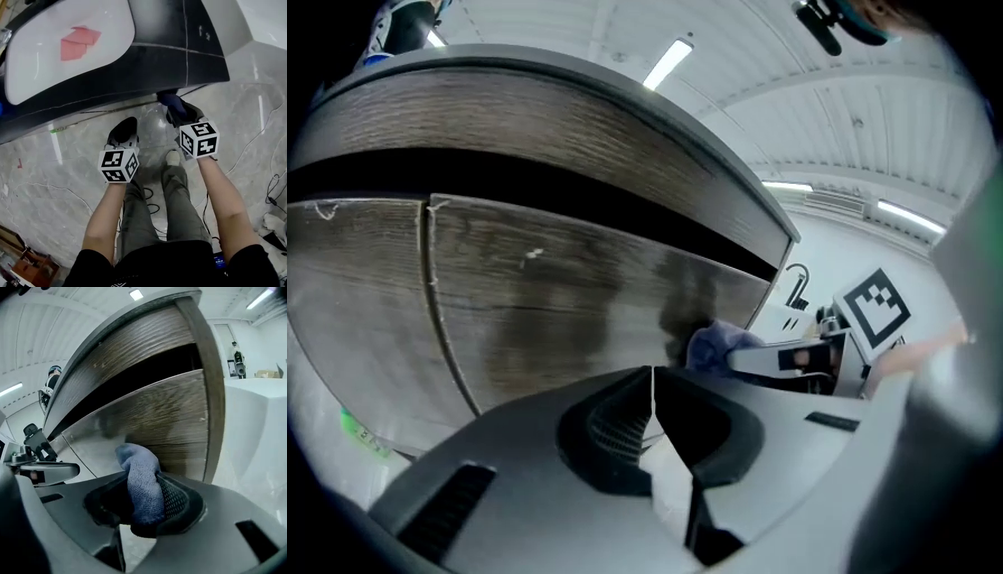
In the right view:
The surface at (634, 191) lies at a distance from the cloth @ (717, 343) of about 17 cm.
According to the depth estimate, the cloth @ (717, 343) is 18 cm from the camera.
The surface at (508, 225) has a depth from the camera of 8 cm.
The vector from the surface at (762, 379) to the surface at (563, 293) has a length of 21 cm.
